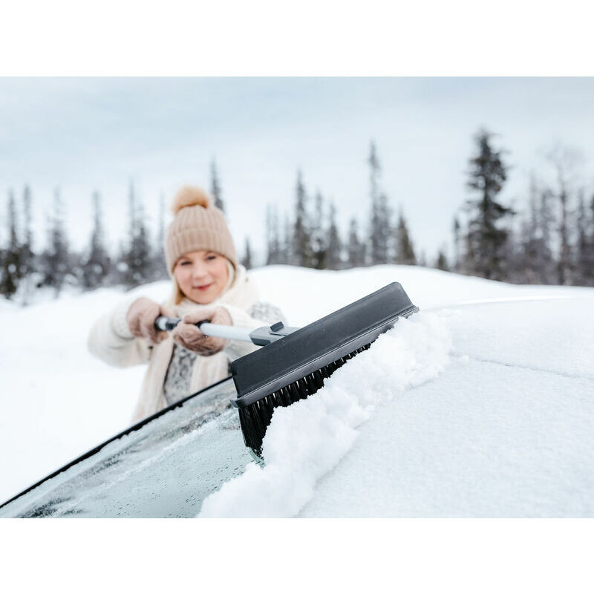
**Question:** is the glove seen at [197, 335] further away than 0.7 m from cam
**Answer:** yes

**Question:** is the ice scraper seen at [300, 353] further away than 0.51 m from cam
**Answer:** yes

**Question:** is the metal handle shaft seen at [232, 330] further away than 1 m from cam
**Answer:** yes

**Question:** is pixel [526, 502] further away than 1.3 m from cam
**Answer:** no

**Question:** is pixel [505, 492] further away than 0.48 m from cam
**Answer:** yes

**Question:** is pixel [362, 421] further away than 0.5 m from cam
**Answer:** yes

